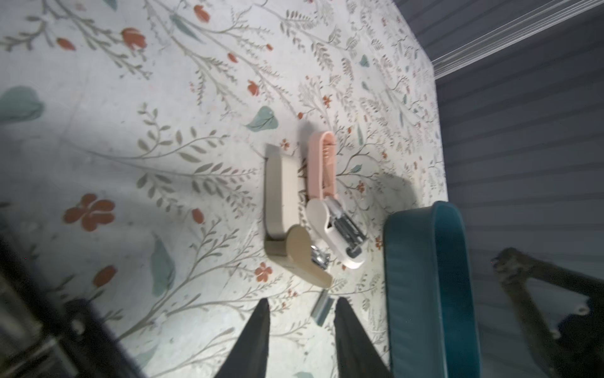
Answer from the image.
The spot at [534, 162] has a depth from the camera of 49.2 cm.
The straight-line distance between the spot at [528, 97] and the spot at [511, 17] is 18.9 cm.
The range from the camera to the spot at [511, 17] is 52.0 cm.
From where the picture was taken, the spot at [528, 97] is about 51.3 cm away.
